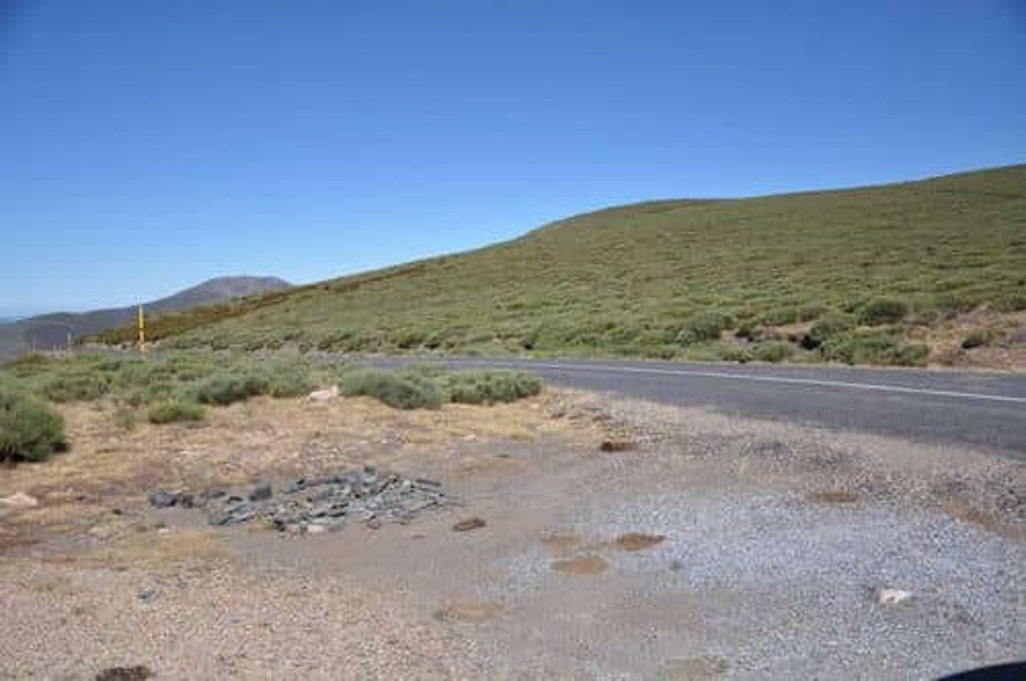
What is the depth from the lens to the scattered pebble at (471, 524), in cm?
697.5
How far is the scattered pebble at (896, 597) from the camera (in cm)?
468.8
